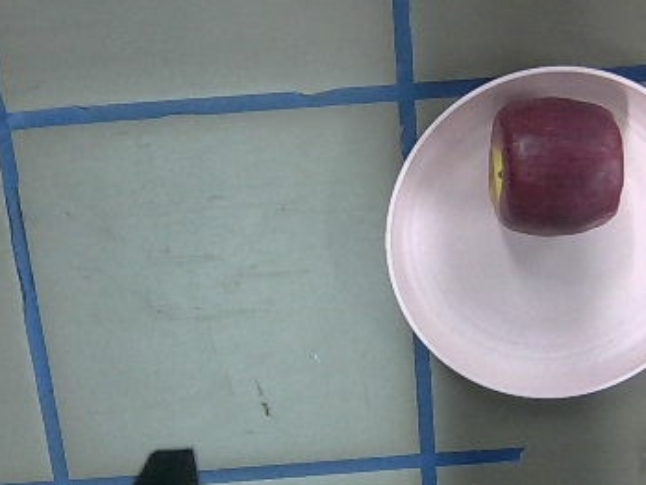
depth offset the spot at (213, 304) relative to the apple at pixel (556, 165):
4.4 in
